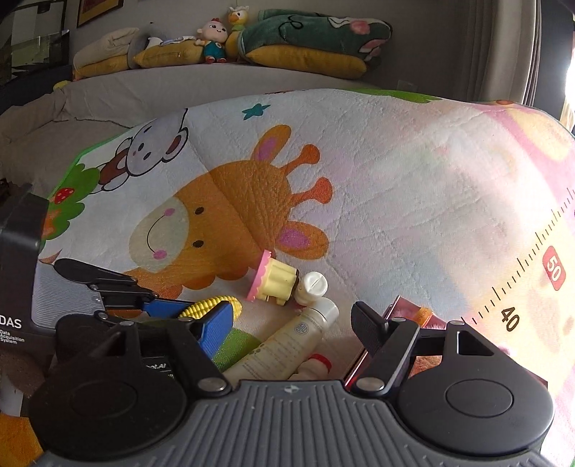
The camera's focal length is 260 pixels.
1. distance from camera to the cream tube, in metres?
About 0.219 m.
